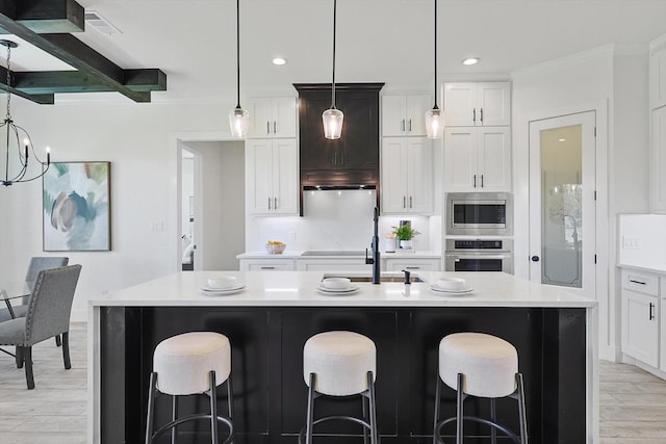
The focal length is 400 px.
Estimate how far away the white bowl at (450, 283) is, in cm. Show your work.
Opposite edges: (432, 285), (467, 285)
True span ≈ 17.9 cm
Span in pixels = 467 − 432 = 35 px
Depth = focal length × true span / span in pixels = 400 × 17.9 / 35 = 204.6 cm
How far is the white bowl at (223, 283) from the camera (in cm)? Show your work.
Opposite edges: (207, 283), (240, 283)
True span ≈ 17.7 cm
Span in pixels = 240 − 207 = 33 px
Depth = focal length × true span / span in pixels = 400 × 17.7 / 33 = 214.5 cm
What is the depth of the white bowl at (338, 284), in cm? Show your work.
Opposite edges: (319, 285), (353, 285)
True span ≈ 17.5 cm
Span in pixels = 353 − 319 = 34 px
Depth = focal length × true span / span in pixels = 400 × 17.5 / 34 = 205.9 cm
